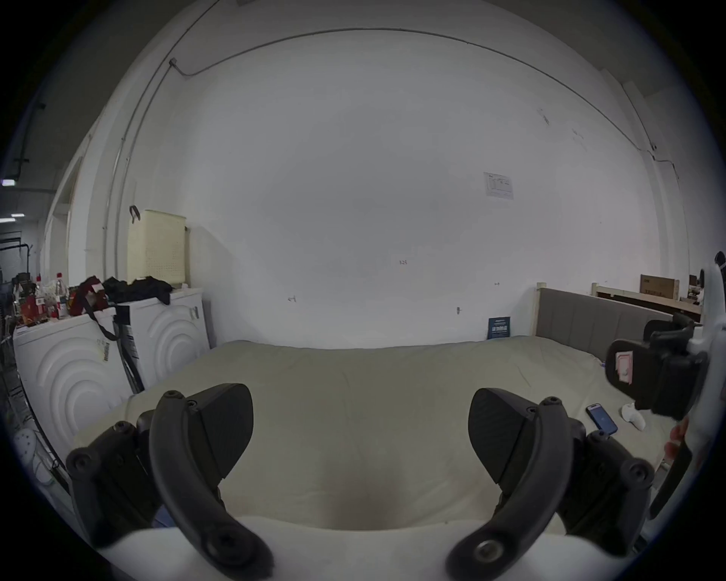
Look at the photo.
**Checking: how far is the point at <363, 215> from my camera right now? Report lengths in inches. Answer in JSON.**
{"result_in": 45.4}

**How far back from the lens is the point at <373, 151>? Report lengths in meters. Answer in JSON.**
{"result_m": 1.106}

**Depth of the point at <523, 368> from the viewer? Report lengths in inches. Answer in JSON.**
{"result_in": 28.7}

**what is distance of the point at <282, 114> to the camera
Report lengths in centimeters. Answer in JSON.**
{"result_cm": 107.0}

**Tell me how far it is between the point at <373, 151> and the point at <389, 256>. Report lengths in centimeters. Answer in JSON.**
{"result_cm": 64.8}

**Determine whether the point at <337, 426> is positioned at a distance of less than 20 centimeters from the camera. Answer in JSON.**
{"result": false}

